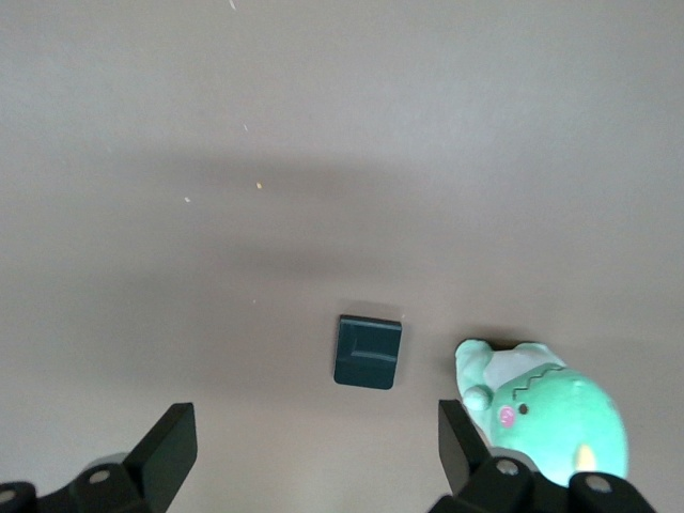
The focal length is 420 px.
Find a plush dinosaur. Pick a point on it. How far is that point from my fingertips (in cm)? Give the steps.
Where the fingertips would meet: pixel (317, 408), depth: about 16.4 cm
Plush dinosaur: pixel (535, 408), depth: about 31.9 cm
Ahead = object depth - fingertip depth = 31.9 - 16.4 = 15.5 cm
Right of the fingertips: about 16.0 cm
Down from the fingertips: about 5.7 cm
Straight-line distance = sqrt(ahead^2 + right^2 + down^2) = sqrt(15.5^2 + 16.0^2 + 5.7^2) = 23.0 cm
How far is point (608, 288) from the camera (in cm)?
44.3
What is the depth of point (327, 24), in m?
0.40
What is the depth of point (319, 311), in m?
0.48
